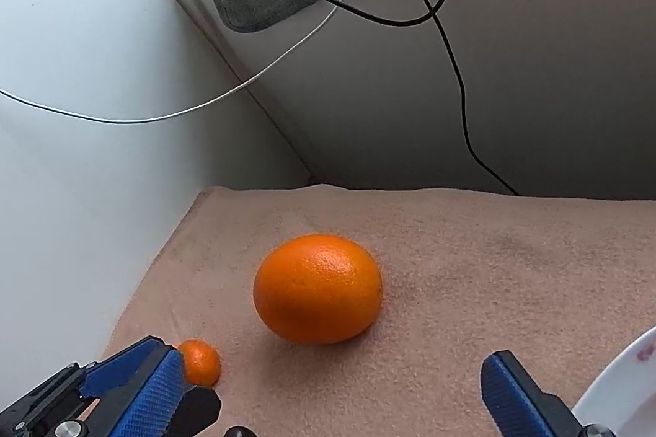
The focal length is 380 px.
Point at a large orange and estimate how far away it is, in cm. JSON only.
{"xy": [319, 286], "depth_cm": 19.3}
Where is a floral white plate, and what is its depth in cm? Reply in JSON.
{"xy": [643, 395], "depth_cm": 10.8}
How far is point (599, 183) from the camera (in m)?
0.31
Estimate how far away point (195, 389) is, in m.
0.13
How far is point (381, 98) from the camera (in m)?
0.37
